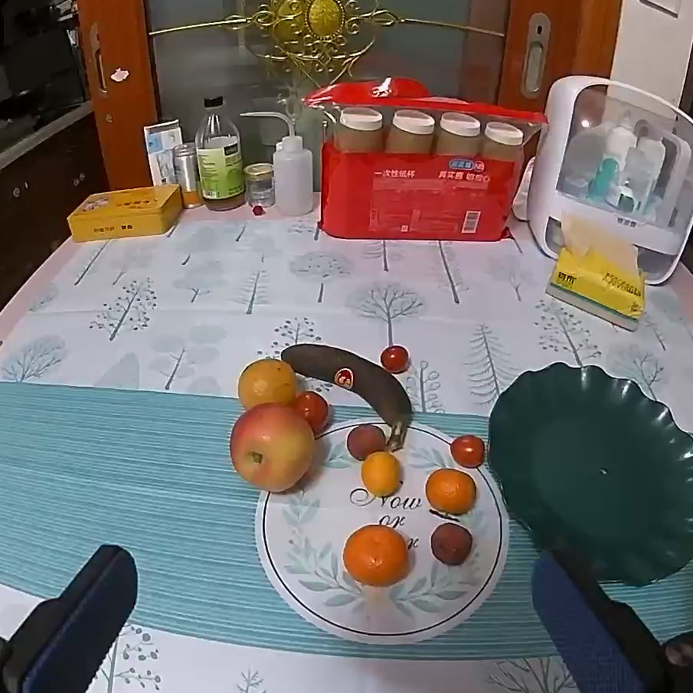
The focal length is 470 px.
In terms of distance from the viewer, the yellow tissue pack is, compared with the red apple, farther.
Seen from the camera, the offset of the red apple at (272,446) from the yellow tin at (125,213) is 0.283m to the right, 0.349m down and 0.302m back.
the yellow tin at (125,213) is the destination; in depth from the camera, the empty dark green scalloped plate at (599,473) goes farther
